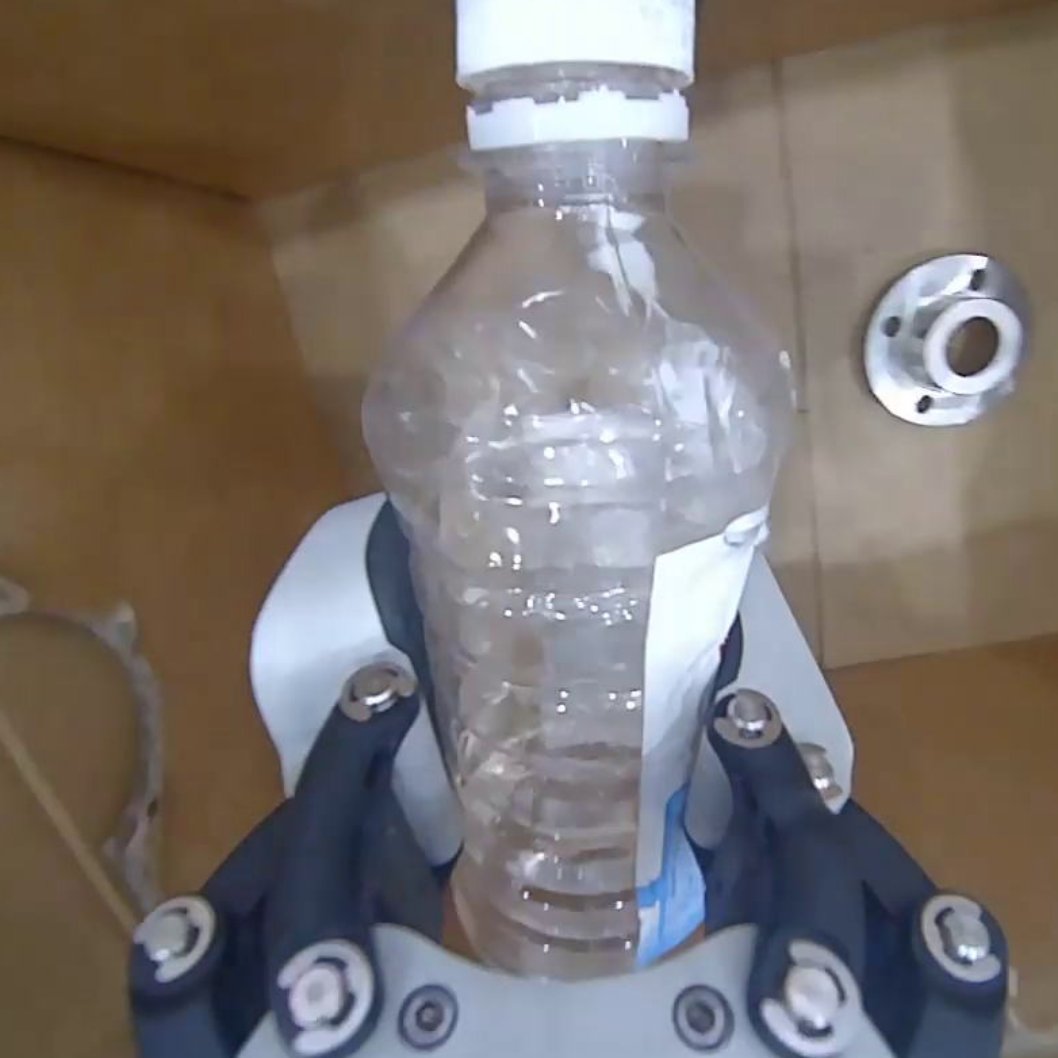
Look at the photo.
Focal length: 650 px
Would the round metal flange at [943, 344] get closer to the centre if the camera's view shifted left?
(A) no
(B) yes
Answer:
(A) no
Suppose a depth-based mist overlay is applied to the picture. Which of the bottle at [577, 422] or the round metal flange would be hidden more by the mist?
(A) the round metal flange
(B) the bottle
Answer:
(A) the round metal flange
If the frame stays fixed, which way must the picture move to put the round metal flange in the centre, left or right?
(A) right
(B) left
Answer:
(B) left
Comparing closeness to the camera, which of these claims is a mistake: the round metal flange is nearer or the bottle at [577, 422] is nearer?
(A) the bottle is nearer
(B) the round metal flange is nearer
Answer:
(B) the round metal flange is nearer
